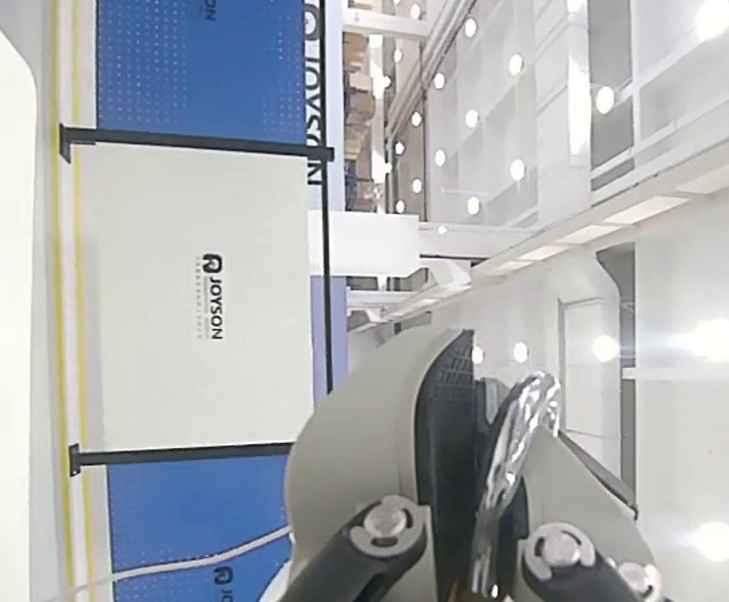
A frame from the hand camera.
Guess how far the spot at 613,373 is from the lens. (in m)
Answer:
Around 7.828 m.
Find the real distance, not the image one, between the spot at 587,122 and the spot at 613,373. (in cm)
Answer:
approx 311.3 cm
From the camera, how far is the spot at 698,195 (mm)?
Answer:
7092 mm from the camera.
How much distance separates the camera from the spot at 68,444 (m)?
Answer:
Maybe 2.939 m.
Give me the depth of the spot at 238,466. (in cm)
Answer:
About 309.9 cm.
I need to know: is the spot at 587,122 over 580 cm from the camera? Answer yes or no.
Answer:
Yes.
